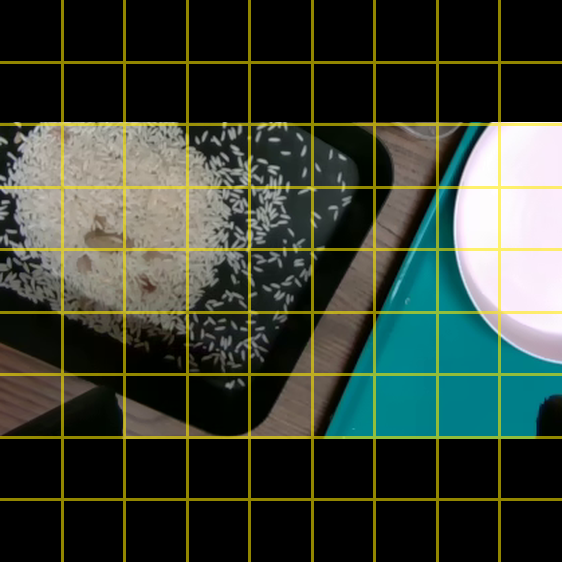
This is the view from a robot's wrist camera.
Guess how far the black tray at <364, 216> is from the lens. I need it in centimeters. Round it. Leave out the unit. 26
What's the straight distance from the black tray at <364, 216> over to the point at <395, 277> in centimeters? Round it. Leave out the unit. 5
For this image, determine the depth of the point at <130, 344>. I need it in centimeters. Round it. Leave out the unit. 28
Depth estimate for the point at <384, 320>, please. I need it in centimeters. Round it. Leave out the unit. 28
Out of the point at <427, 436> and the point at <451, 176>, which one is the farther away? point at <427, 436>
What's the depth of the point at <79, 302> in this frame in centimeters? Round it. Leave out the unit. 27
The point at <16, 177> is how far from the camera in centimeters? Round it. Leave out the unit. 26
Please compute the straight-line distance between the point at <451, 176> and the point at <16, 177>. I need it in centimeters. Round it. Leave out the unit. 25
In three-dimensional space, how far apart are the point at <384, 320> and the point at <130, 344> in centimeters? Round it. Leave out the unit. 16
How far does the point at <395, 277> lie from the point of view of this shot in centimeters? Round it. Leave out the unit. 28
